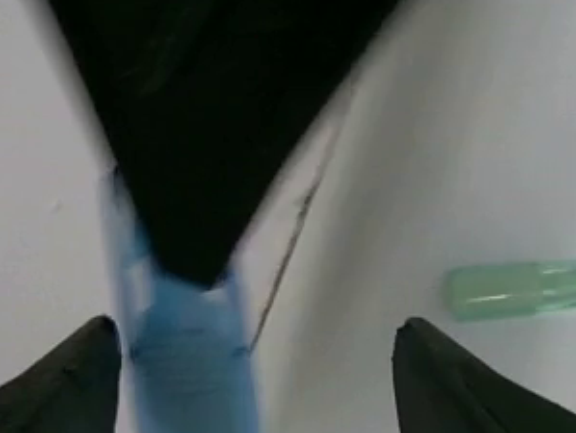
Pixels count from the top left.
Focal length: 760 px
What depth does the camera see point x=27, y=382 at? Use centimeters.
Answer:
~10.8 cm
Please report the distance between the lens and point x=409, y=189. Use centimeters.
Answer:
~41.3 cm
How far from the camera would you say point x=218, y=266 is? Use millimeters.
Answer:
~126 mm
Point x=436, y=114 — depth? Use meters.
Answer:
~0.421 m
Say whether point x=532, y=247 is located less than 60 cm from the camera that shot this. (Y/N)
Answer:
Y
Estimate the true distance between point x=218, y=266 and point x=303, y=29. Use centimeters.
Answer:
~4.2 cm
